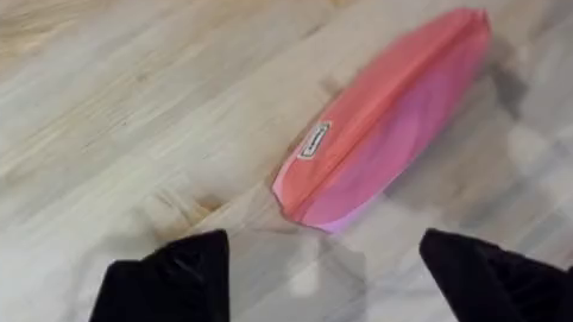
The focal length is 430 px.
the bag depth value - 33 cm.
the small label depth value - 37 cm.
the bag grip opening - 8 cm.
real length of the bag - 23 cm.
